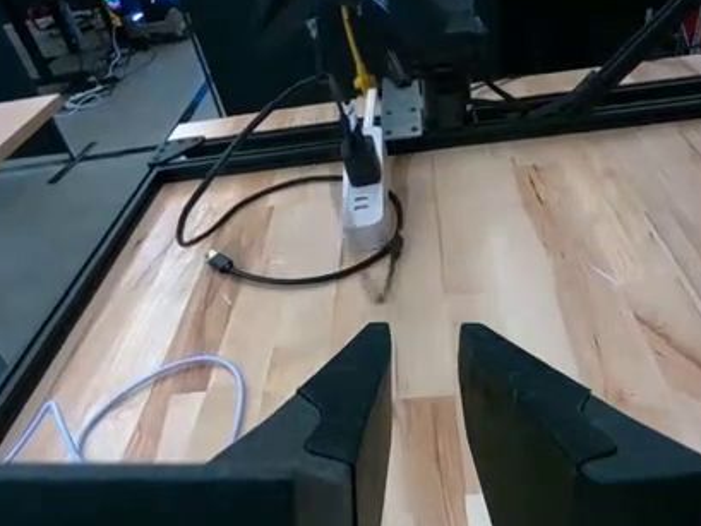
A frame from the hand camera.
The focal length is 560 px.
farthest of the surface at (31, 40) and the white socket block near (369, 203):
The surface at (31, 40).
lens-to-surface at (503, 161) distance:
60.5 centimeters.
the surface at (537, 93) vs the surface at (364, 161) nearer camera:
The surface at (364, 161).
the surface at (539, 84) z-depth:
73.5 centimeters.
